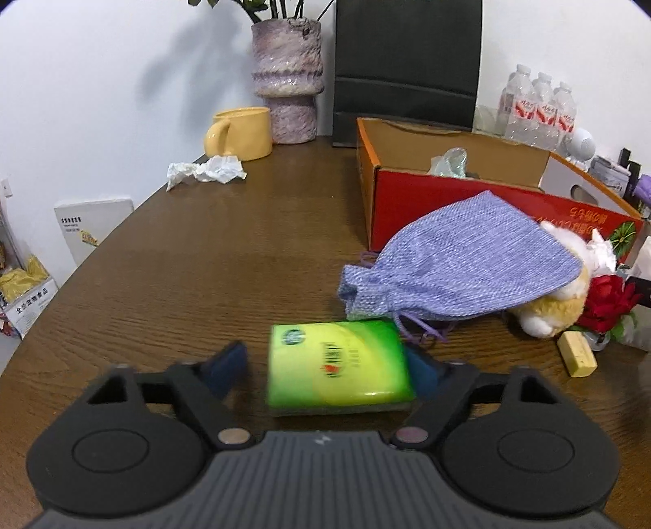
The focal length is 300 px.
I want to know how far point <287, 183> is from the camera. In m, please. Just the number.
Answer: 0.364
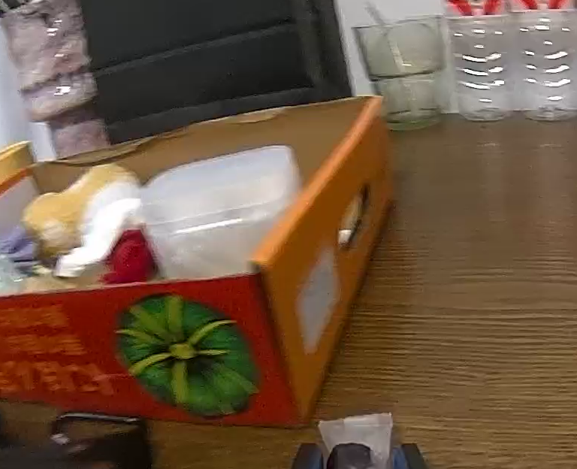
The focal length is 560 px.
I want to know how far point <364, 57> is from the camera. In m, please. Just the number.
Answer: 0.546
